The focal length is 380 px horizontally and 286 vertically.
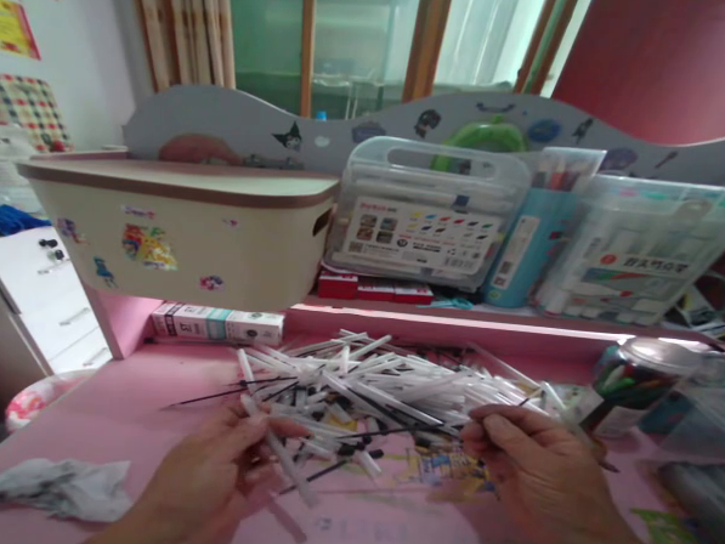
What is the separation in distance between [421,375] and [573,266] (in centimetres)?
21.7

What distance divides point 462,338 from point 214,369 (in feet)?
1.118

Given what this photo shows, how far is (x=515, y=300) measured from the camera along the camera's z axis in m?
0.407

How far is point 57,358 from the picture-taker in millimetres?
898

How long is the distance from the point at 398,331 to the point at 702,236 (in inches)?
12.96

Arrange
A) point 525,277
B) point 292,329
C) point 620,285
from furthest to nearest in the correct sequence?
point 292,329, point 525,277, point 620,285

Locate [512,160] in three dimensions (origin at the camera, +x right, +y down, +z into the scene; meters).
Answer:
(0.130, -0.126, 0.373)

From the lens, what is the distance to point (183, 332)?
50.8 cm

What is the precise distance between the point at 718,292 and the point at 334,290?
14.86 inches

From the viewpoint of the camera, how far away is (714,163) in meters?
0.415

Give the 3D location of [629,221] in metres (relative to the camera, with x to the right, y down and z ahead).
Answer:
(0.213, -0.050, 0.337)

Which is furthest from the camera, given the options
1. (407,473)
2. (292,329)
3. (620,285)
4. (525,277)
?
(292,329)

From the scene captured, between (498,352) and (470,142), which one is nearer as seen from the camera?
(470,142)

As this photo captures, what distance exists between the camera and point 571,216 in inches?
14.92

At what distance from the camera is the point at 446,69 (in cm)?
330.7

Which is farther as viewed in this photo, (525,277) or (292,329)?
(292,329)

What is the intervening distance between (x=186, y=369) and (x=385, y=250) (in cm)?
30.7

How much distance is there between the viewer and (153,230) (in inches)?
11.18

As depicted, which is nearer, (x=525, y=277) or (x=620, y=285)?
(x=620, y=285)

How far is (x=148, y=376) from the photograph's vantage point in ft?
1.350

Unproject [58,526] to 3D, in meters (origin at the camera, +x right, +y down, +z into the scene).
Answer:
(-0.222, 0.245, 0.218)

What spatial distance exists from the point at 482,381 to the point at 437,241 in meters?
0.222

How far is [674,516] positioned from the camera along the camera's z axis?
30.3 cm
